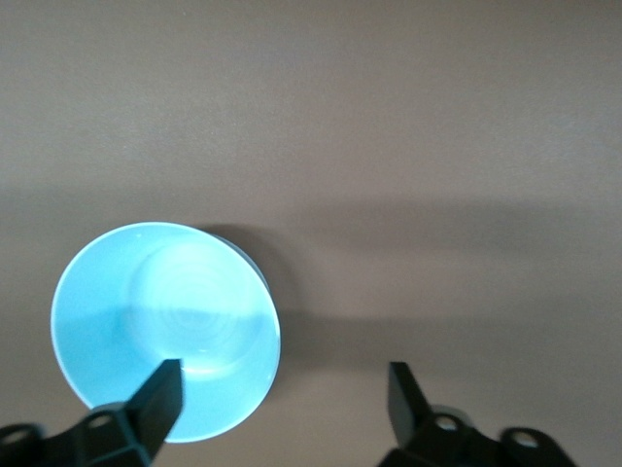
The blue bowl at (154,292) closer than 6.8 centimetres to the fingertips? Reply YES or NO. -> NO
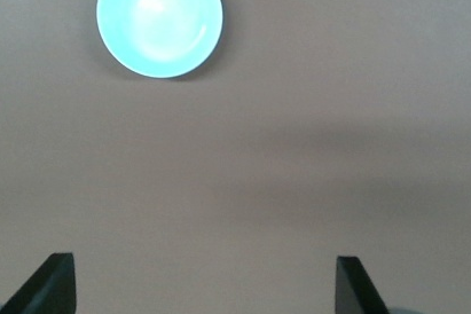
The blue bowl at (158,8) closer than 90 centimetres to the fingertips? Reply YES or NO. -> YES
